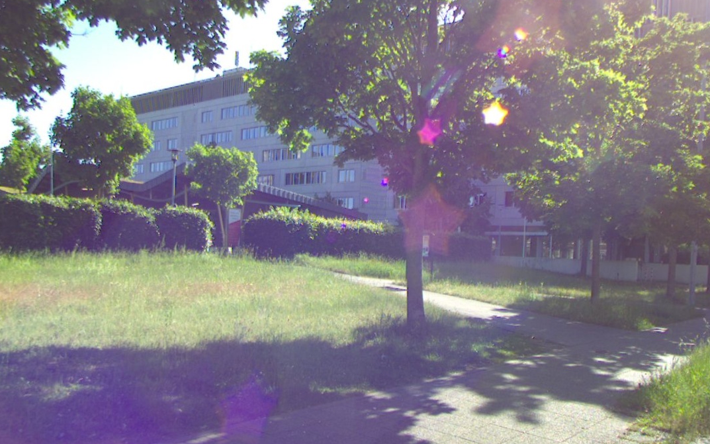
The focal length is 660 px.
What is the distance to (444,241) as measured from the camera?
41205 mm

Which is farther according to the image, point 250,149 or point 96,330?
point 250,149

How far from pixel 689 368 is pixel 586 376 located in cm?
107

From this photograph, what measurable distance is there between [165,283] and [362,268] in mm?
12239

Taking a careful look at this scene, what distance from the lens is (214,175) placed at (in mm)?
30763

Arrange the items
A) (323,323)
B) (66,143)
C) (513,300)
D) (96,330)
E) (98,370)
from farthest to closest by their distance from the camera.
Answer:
(66,143) > (513,300) > (323,323) > (96,330) > (98,370)

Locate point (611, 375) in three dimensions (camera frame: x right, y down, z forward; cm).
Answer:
(309, 179, 816)

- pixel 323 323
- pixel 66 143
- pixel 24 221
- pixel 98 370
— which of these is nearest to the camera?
pixel 98 370

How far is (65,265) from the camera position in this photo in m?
18.3

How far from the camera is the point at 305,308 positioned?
13218mm

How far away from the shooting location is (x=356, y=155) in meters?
10.6

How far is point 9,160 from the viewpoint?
29.3 m

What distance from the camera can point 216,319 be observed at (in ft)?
36.3

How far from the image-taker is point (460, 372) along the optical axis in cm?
777

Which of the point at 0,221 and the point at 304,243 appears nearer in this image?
the point at 0,221

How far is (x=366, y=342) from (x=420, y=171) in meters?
3.13

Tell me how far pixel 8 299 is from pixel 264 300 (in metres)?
5.09

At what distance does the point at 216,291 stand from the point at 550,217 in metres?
8.76

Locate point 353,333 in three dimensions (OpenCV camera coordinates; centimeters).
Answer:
(-3, 164, 1001)

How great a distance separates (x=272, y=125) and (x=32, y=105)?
5616 millimetres

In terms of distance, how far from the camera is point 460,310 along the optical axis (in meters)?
14.9

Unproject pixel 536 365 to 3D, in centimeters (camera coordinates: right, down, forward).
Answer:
(231, 177, 854)

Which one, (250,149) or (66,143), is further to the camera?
(250,149)
